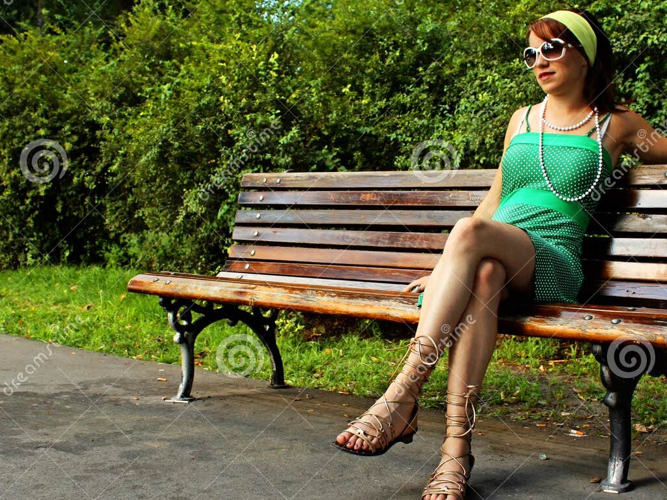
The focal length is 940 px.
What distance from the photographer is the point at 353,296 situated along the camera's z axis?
3926mm

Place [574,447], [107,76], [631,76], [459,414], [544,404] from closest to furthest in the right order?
[459,414] → [574,447] → [544,404] → [631,76] → [107,76]

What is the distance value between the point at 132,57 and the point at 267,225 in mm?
5583

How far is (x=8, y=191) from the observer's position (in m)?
9.91

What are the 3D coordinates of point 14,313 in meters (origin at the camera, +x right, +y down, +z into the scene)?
(-2.62, 0.52, 7.72)

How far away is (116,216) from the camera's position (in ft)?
30.2

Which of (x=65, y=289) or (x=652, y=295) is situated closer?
(x=652, y=295)

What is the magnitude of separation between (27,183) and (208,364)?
508cm

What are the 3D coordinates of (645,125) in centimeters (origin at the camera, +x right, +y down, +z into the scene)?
(130, -52, 393)

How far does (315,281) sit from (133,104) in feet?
19.2

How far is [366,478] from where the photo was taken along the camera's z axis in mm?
3492

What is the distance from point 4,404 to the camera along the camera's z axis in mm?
4692

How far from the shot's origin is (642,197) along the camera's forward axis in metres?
3.86

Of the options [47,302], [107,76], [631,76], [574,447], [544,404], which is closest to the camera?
[574,447]

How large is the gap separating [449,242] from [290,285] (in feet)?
4.20

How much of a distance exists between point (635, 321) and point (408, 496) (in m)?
0.98

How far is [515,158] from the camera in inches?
155

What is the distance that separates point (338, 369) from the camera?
18.2ft

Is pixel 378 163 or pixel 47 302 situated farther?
pixel 47 302

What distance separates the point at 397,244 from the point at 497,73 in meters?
2.01

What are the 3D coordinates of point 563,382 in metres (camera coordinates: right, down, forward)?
(1.27, 0.73, 5.19)

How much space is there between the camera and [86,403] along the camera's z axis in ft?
15.6

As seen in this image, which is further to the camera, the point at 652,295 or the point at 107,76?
the point at 107,76
